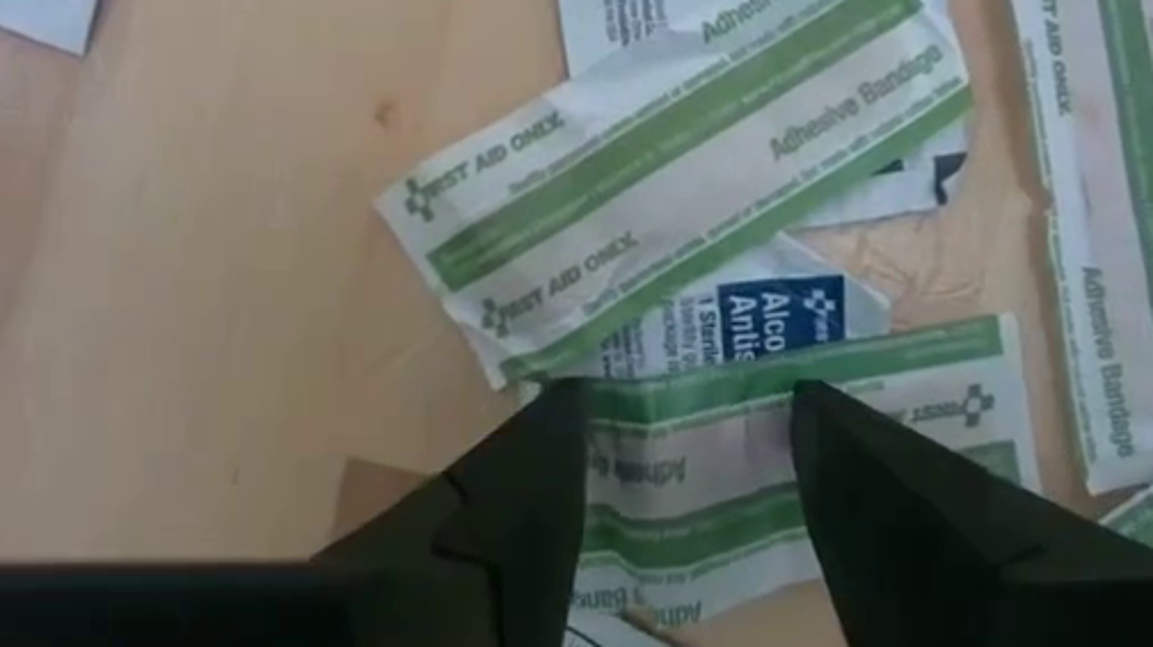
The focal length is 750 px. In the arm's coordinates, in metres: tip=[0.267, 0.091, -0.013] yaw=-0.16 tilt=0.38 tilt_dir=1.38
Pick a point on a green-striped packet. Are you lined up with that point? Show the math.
Green-striped packet: at (721, 449)
Spot straight below the gripper: (695, 410)
Gap right in the image: about 0.003 m
Gap up in the image: about -0.007 m
Image right, in the arm's axes = (cos(yaw), sin(yaw)) = (cos(-0.16), sin(-0.16)) = (0.987, -0.159)
Image up, in the arm's axes = (-sin(yaw), cos(yaw)) = (0.159, 0.987)
Move = gap right * image right + gap up * image up = 0.003 * (0.987, -0.159) + (-0.007) * (0.159, 0.987) = (0.002, -0.007) m
New position = tip + move = (0.267, 0.091) + (0.002, -0.007) = (0.269, 0.084) m
Length of the move = sqrt(0.002^2 + (-0.007)^2) = 0.007 m
Lined up (within 0.02 m)? 0.007 < 0.02, so yes
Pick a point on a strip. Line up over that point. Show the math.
Strip: at (689, 168)
Spot straight below the gripper: (695, 410)
Gap right in the image: about -0.002 m
Gap up in the image: about 0.036 m
Image right, in the arm's axes = (cos(yaw), sin(yaw)) = (cos(-0.16), sin(-0.16)) = (0.987, -0.159)
Image up, in the arm's axes = (-sin(yaw), cos(yaw)) = (0.159, 0.987)
Move = gap right * image right + gap up * image up = -0.002 * (0.987, -0.159) + 0.036 * (0.159, 0.987) = (0.004, 0.036) m
New position = tip + move = (0.267, 0.091) + (0.004, 0.036) = (0.271, 0.127) m
Length of the move = sqrt(0.004^2 + 0.036^2) = 0.036 m
Already lined up (within 0.02 m)? 0.036 >= 0.02, so no
